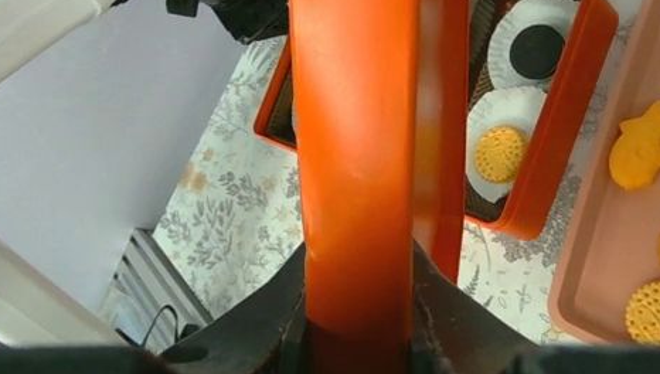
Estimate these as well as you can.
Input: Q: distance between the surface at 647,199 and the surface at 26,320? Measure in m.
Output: My estimate is 0.461 m.
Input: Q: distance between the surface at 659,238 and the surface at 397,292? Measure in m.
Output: My estimate is 0.369 m.
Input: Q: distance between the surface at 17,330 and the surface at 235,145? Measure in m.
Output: My estimate is 0.354 m.
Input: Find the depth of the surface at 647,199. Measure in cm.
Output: That's 40.3 cm.
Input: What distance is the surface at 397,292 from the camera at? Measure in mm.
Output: Its depth is about 88 mm.
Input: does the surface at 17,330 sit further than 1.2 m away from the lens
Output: nope
